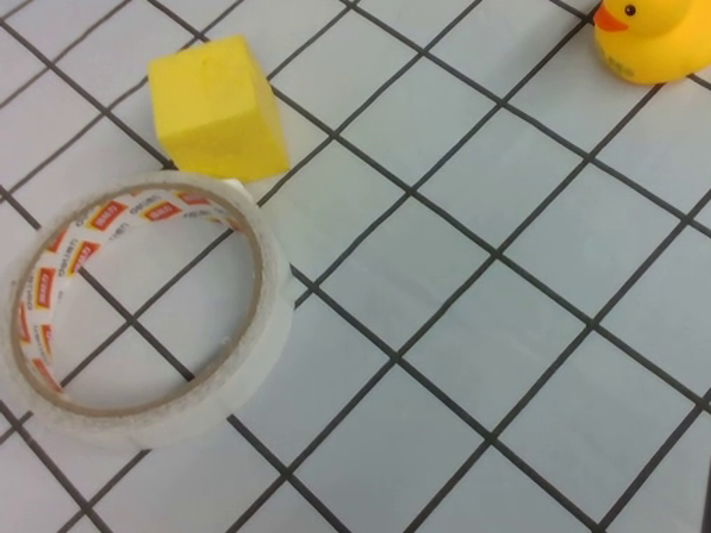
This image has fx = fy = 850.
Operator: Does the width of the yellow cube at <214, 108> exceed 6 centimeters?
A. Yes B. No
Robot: B.
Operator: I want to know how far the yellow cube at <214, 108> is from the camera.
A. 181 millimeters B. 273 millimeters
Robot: B.
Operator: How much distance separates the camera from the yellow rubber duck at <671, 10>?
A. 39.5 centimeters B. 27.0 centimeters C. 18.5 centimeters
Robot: B.
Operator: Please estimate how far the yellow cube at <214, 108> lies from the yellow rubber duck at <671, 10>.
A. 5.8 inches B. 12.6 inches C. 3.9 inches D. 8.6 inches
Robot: A.
